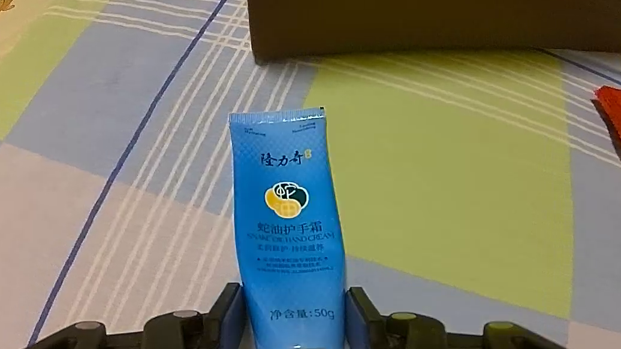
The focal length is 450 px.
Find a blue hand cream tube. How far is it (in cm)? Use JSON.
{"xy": [288, 238], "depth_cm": 16.2}
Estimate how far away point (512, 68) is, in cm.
24.2
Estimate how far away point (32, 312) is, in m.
0.165
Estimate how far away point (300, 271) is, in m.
0.155
